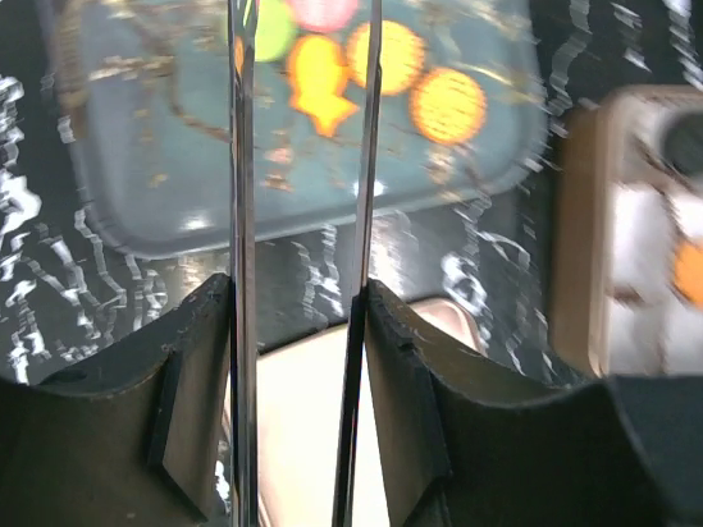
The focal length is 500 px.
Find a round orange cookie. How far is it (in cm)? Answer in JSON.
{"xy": [447, 99], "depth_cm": 32.8}
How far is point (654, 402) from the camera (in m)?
0.034
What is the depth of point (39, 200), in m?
0.346
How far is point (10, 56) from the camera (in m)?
0.342
